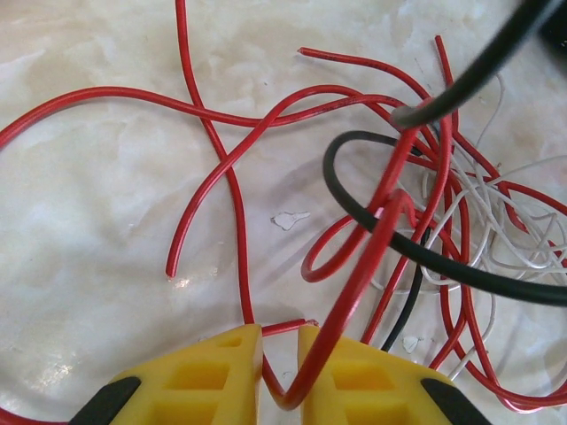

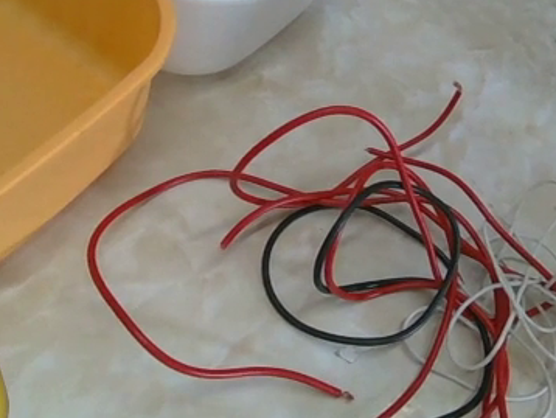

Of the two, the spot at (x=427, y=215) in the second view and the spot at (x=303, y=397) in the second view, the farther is the spot at (x=427, y=215) in the second view.
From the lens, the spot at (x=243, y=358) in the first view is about 7.2 cm away.
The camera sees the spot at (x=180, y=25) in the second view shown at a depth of 27.3 cm.
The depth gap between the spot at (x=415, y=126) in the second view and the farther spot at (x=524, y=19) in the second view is 8.7 cm.
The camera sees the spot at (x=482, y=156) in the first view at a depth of 17.3 cm.
